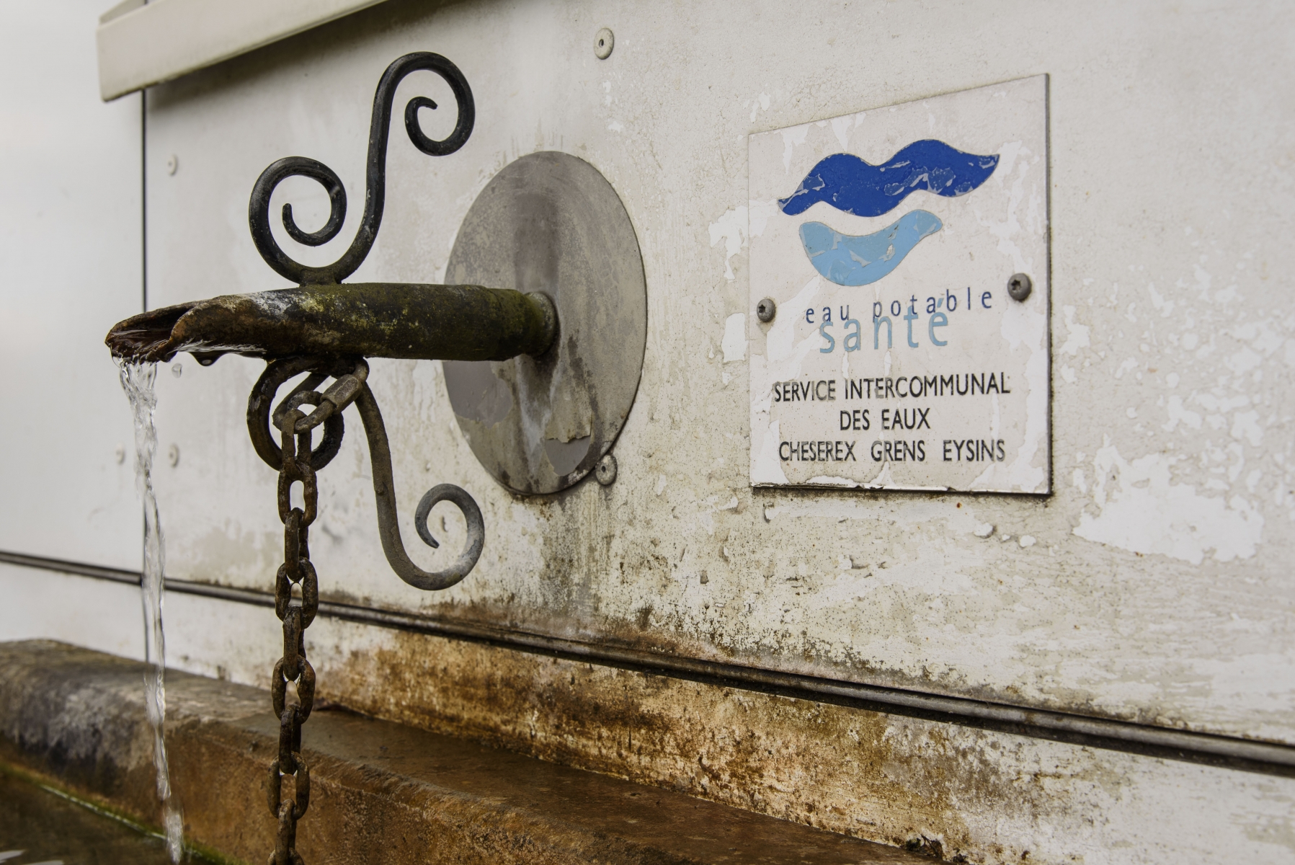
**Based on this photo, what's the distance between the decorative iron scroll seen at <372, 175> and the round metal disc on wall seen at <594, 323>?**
I'd say 13.4 cm.

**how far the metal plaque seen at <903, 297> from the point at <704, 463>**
Approximately 13.9 cm.

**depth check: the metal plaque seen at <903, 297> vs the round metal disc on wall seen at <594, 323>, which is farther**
The round metal disc on wall, I'd say.

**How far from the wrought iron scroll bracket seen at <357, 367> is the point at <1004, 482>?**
Somewhere around 29.9 cm.

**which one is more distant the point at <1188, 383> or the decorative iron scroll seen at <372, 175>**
That's the decorative iron scroll seen at <372, 175>.

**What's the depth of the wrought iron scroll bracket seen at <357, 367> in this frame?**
Depth: 80.3 cm.

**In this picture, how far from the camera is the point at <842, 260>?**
Maybe 78.4 cm.

